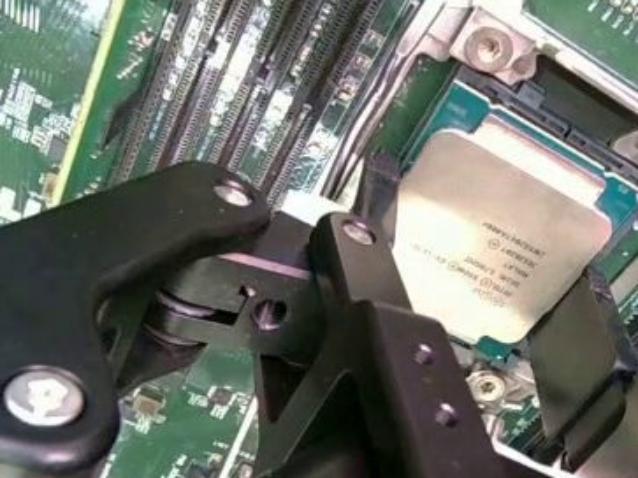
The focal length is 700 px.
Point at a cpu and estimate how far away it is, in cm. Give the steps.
Pixel: (501, 220)
Edges: (403, 175), (575, 278)
Size in the image = sqrt((575 - 403)**2 + (278 - 175)**2) = 200 px
Physical size ~ 4.3 cm
Depth = focal length * physical size / size in the image = 700 * 4.3 / 200 = 15.1 cm
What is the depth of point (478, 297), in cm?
15.2
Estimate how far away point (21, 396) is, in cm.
6.1
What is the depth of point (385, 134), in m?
0.142
